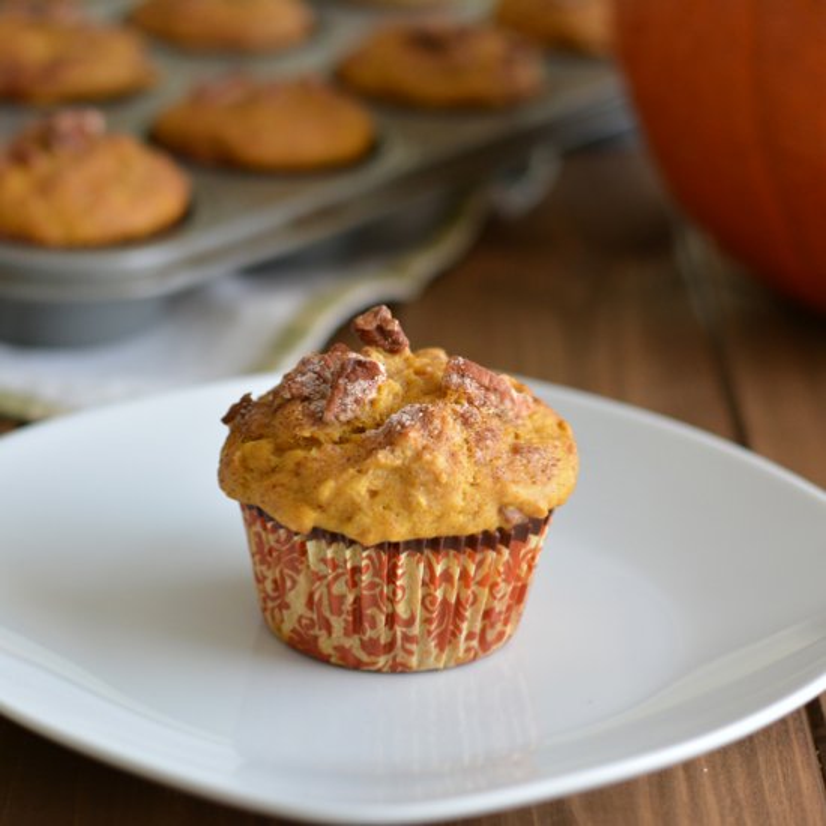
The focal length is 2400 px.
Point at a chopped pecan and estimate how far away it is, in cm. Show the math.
Position in the image: (334, 383)
Opposite edges: (278, 391), (385, 374)
Apparent size = √((385 − 278)² + (391 − 374)²) = 108 px
Physical size ≈ 2.3 cm
Distance = focal length × physical size ÷ apparent size = 2400 × 2.3 ÷ 108 = 51.1 cm
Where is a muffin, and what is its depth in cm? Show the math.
Position in the image: (394, 502)
Opposite edges: (355, 322), (433, 667)
Apparent size = √((433 − 355)² + (667 − 322)²) = 354 px
Physical size ≈ 7.4 cm
Distance = focal length × physical size ÷ apparent size = 2400 × 7.4 ÷ 354 = 50.2 cm
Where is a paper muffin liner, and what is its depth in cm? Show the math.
Position in the image: (392, 592)
Opposite edges: (257, 589), (524, 595)
Apparent size = √((524 − 257)² + (595 − 589)²) = 267 px
Physical size ≈ 5.6 cm
Distance = focal length × physical size ÷ apparent size = 2400 × 5.6 ÷ 267 = 50.3 cm
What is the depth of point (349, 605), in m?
0.505
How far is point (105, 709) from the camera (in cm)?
47.1
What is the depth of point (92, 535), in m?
0.544
